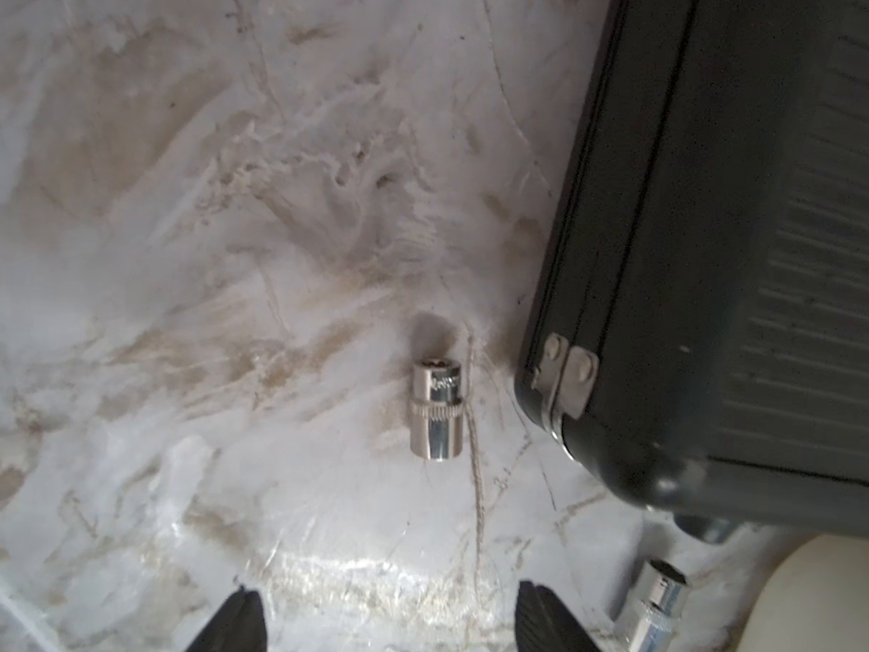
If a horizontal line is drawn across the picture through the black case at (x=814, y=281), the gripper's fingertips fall below it.
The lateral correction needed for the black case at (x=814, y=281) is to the right.
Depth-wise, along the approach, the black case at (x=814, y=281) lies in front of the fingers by 0.021 m.
